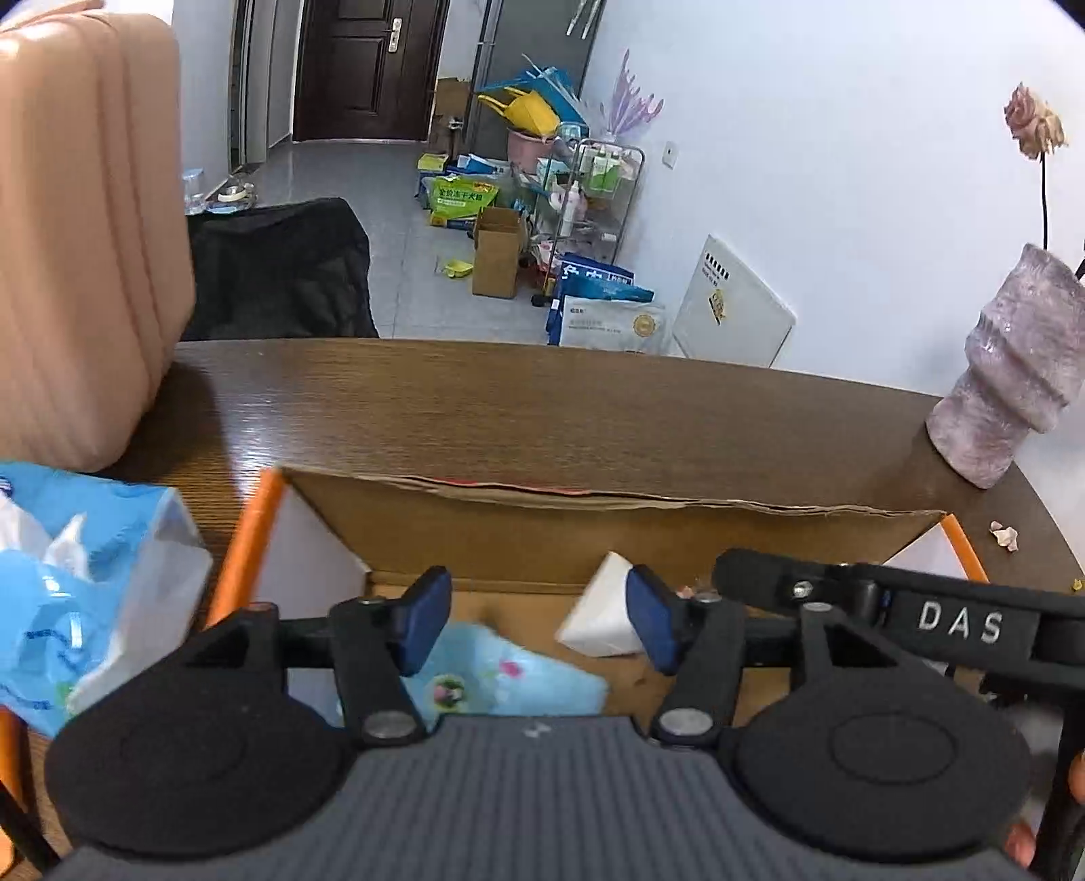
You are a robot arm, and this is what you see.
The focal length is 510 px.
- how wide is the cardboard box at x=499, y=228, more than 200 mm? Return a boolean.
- False
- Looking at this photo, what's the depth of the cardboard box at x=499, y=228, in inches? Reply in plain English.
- The cardboard box at x=499, y=228 sits 71.8 in from the camera.
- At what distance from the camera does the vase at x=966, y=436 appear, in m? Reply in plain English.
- Seen from the camera, the vase at x=966, y=436 lies at a depth of 0.369 m.
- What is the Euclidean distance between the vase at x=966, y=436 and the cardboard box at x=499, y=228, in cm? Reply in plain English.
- The distance separating the vase at x=966, y=436 and the cardboard box at x=499, y=228 is roughly 178.4 cm.
